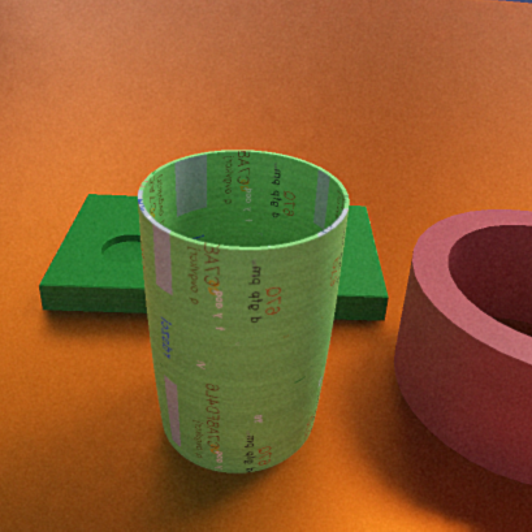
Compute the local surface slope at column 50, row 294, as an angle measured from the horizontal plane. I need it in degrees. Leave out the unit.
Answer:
90
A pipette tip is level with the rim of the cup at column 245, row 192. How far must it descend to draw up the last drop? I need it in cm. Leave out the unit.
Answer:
8.4
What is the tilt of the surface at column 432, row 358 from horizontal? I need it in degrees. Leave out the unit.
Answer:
90
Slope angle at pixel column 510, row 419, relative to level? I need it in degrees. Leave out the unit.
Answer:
90
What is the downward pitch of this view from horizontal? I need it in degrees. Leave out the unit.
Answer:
34
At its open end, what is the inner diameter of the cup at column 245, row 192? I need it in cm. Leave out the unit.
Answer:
5.8
